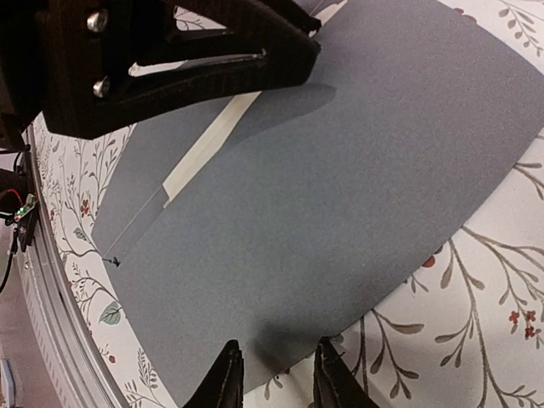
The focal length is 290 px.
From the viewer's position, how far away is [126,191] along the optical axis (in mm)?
166

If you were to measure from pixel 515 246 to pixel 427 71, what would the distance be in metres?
0.066

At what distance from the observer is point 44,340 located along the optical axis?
0.224m

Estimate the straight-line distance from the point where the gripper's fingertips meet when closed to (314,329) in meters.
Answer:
0.015

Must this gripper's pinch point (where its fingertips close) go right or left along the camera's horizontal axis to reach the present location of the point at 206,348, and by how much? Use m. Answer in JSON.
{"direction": "left", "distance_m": 0.031}

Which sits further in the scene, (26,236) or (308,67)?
(26,236)

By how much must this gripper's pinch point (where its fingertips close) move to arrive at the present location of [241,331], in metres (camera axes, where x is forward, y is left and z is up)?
(0.014, 0.014, 0.001)

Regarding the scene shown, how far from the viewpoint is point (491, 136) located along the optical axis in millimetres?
75

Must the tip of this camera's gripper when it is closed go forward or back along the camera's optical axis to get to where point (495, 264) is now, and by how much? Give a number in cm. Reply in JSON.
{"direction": "back", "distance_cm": 2.1}

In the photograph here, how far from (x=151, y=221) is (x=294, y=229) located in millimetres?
83

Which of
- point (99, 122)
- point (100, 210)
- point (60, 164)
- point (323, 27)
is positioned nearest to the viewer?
point (99, 122)

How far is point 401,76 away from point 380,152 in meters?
0.030

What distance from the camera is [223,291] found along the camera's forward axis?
113 millimetres

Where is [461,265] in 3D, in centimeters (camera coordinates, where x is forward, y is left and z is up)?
(7.8, -6.1, -2.0)

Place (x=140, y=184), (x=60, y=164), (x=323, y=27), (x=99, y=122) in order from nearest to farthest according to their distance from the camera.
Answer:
1. (x=99, y=122)
2. (x=323, y=27)
3. (x=140, y=184)
4. (x=60, y=164)

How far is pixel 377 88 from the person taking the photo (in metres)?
0.093

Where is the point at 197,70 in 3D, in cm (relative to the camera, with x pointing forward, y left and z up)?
(7.9, 2.3, 4.0)

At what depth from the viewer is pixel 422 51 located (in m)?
0.087

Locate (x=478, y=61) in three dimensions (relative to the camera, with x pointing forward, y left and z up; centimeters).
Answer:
(7.8, -7.4, 5.1)

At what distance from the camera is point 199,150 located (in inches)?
5.20

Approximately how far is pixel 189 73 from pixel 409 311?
0.102m

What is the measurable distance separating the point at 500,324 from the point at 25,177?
510 mm

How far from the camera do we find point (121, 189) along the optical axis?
0.170 m

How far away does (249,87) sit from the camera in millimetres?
84

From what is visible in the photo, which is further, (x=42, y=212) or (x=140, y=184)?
(x=42, y=212)

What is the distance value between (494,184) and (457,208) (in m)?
0.016

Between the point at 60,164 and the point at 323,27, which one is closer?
the point at 323,27
